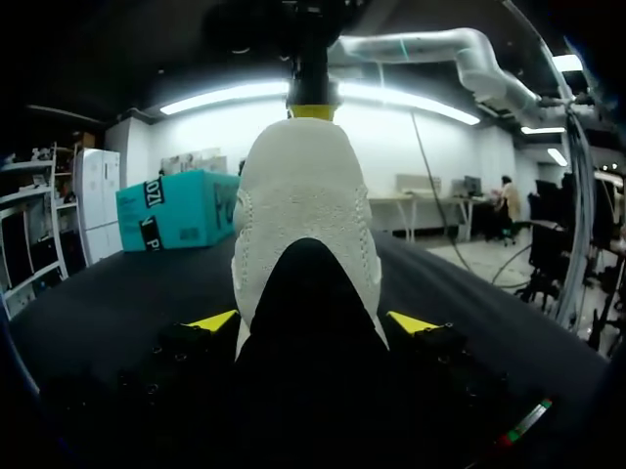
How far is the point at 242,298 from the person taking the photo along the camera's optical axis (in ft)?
0.277

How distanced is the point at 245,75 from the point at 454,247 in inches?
162.80

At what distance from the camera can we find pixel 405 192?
9.981 ft

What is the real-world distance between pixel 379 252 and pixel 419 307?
15.4 cm

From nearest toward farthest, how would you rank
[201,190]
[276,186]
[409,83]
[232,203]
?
1. [276,186]
2. [201,190]
3. [232,203]
4. [409,83]

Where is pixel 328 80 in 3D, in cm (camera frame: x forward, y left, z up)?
(8.2, -0.7, 8.1)

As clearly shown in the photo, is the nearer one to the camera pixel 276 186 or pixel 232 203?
pixel 276 186

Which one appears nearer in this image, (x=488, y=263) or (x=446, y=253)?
(x=488, y=263)

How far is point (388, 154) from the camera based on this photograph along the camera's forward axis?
3.079m

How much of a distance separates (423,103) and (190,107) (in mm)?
4031

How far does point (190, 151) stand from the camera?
8.914 feet

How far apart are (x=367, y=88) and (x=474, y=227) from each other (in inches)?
126.78

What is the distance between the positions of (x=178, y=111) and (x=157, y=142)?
64.8 centimetres

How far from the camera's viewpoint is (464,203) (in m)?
3.142

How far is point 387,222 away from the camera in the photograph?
10.819 feet

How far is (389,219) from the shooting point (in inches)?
129.41

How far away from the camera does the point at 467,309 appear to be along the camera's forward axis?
127 millimetres

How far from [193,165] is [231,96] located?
4.102ft

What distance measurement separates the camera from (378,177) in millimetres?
3133

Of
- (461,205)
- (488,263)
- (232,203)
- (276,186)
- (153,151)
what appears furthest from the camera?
(461,205)

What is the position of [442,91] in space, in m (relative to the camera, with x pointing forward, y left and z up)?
(2.430, -2.305, 2.656)

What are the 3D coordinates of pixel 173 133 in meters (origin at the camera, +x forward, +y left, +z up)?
(2.601, 2.411, 1.830)

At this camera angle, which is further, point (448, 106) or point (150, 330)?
point (448, 106)
